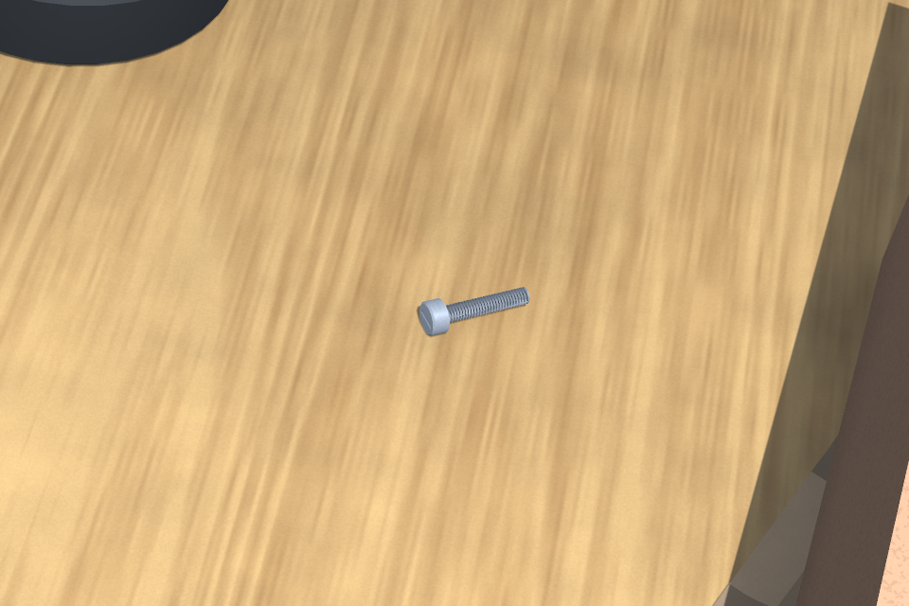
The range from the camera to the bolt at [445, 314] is 33 inches.
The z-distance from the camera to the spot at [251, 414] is 32 inches.
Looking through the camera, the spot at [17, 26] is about 35 inches away.
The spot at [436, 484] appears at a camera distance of 32 inches.
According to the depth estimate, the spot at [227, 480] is 31 inches from the camera.
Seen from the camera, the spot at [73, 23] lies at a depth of 35 inches.
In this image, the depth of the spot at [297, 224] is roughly 34 inches.
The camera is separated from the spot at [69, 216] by 34 inches.
